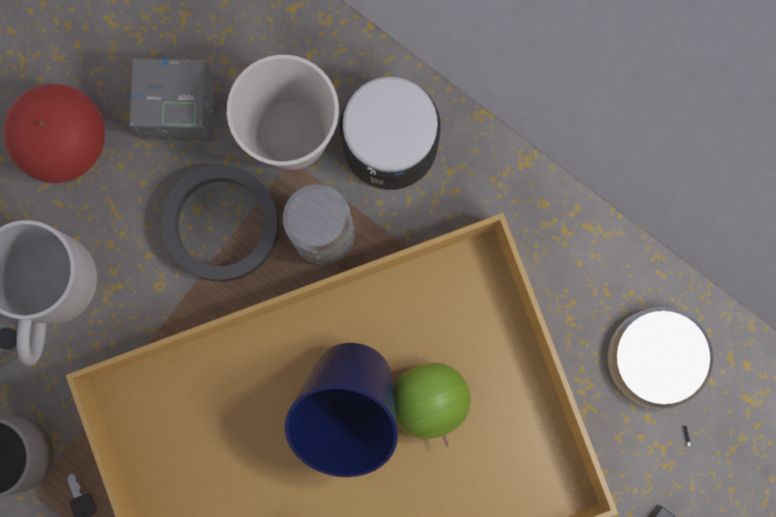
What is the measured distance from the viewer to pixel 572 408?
1.274 meters

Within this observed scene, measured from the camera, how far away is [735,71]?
2015mm

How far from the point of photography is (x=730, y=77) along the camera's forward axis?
6.609 ft

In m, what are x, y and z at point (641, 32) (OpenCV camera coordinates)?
(0.325, -0.290, 2.020)

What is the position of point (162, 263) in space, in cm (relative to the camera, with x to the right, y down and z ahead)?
(-19.5, 0.5, 136.2)

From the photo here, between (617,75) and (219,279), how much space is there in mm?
845

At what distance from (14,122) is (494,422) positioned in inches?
18.71

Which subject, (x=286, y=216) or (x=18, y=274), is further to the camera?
(x=18, y=274)

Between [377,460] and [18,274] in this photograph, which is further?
[18,274]

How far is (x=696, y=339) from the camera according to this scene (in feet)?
4.327

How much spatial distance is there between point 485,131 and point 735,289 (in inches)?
28.72

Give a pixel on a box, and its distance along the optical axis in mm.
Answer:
(171, 99), 1306 mm

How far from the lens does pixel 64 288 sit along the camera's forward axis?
1.356 metres

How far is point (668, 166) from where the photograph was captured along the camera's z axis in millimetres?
2005

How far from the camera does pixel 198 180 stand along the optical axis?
4.406ft

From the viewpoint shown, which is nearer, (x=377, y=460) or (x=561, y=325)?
(x=377, y=460)

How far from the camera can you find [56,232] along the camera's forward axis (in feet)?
4.161

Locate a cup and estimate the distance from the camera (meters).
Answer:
(344, 416), 1.324 meters

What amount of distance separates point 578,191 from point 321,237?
26.1 cm
